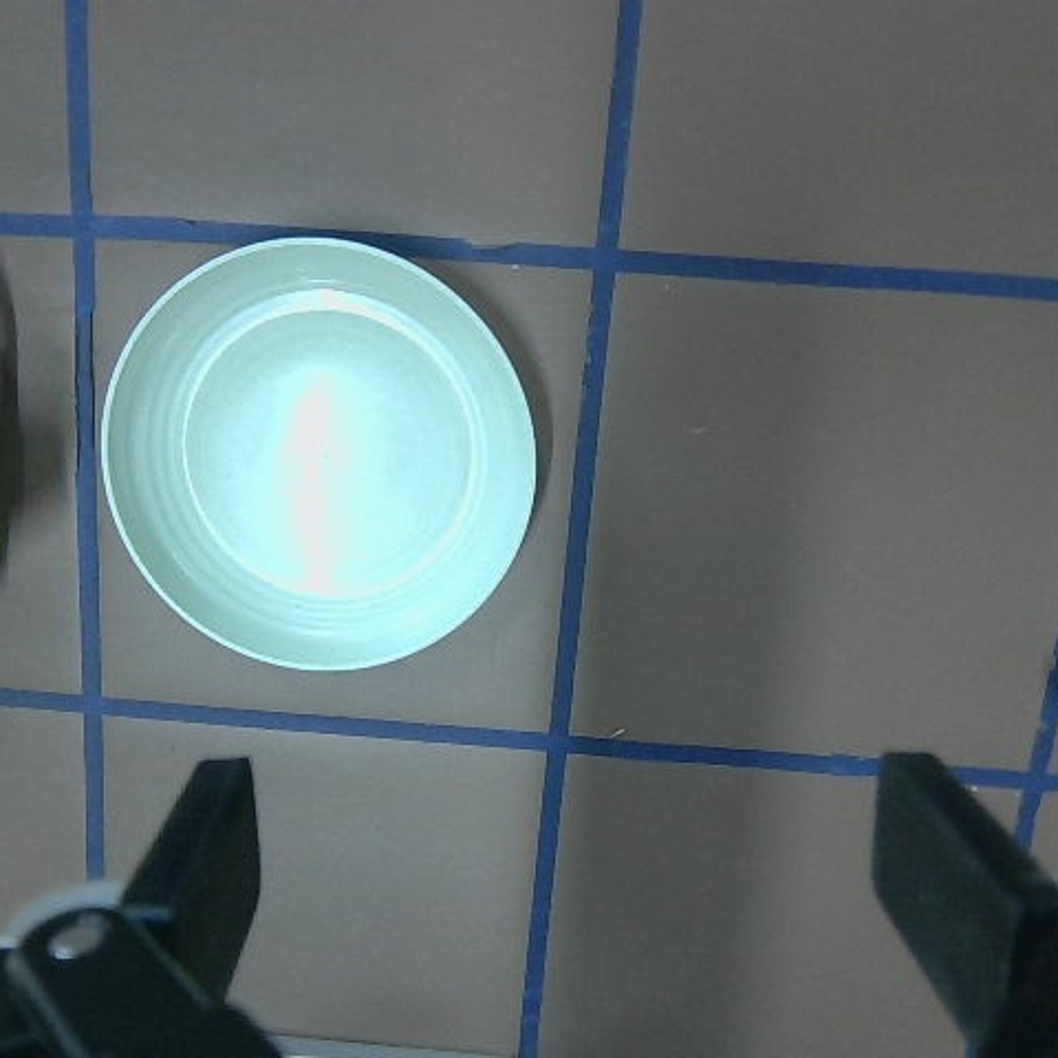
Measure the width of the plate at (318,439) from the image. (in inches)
7.8
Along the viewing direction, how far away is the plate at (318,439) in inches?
19.0
